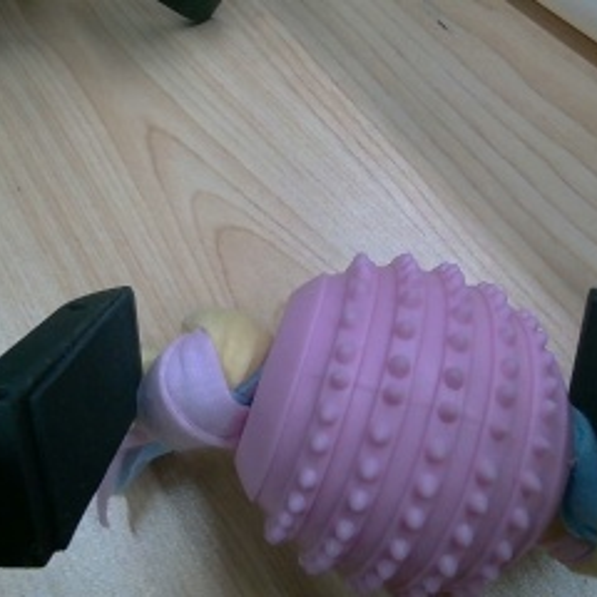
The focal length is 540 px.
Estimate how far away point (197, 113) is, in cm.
17.3
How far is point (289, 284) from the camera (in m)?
0.143
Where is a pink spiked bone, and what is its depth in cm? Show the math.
Position in the image: (404, 444)
Endpoints: (279, 327), (535, 540)
Apparent size = sqrt((535 - 279)^2 + (540 - 327)^2) = 333 px
Actual size: about 4.6 cm
Distance = focal length * actual size / apparent size = 540 * 4.6 / 333 = 7.5 cm
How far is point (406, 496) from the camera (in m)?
0.071
